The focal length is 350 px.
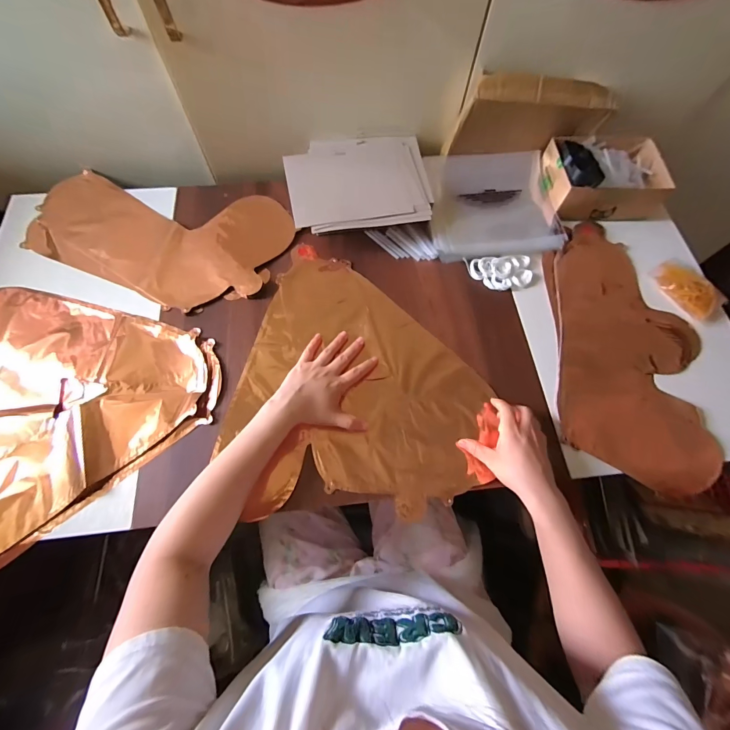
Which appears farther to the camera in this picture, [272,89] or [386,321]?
[272,89]

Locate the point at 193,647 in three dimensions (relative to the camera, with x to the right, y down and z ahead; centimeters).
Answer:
(-14.4, 23.6, 29.1)

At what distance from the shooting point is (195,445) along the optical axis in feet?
1.51

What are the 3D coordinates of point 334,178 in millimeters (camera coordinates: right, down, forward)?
(-52, -318, 593)

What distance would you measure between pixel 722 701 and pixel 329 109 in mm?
1348

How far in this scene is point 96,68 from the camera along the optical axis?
83.5 cm

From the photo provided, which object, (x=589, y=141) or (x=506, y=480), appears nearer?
(x=506, y=480)

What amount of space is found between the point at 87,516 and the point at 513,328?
63.8cm

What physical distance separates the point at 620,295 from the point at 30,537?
35.38 inches

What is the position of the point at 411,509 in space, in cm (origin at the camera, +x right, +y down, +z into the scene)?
(6.0, 18.5, 44.5)

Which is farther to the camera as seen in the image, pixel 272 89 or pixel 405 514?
pixel 272 89

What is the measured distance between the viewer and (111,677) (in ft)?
0.83

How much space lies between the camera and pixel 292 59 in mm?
695

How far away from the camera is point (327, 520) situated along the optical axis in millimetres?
622

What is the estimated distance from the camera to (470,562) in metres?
0.56

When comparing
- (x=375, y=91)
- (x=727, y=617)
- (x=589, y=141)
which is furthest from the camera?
(x=727, y=617)

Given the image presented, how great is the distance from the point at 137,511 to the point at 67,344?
277 millimetres

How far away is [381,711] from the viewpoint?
0.795ft

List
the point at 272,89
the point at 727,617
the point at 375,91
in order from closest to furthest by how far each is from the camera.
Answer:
the point at 272,89 → the point at 375,91 → the point at 727,617

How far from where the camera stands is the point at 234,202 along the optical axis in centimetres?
63.8

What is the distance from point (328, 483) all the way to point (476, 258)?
0.43m

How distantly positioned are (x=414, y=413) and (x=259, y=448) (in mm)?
210

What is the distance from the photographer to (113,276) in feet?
1.87
